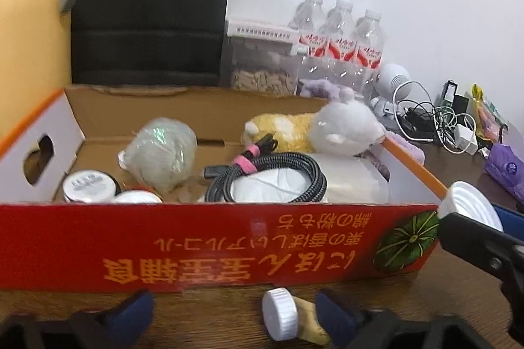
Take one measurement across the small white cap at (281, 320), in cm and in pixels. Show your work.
Actual size ~ 2.8 cm
Edge pixels: (275, 288), (285, 340)
Size in pixels = sqrt((285 - 275)**2 + (340 - 288)**2) = 53 px
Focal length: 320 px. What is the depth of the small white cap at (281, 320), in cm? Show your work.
Depth = focal length * actual size / size in pixels = 320 * 2.8 / 53 = 16.9 cm
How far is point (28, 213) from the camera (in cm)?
13.4
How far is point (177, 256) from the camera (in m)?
0.17
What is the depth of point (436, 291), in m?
0.22
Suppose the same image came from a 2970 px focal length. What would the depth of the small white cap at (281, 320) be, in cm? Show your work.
Depth = focal length * actual size / size in pixels = 2970 * 2.8 / 53 = 156.9 cm
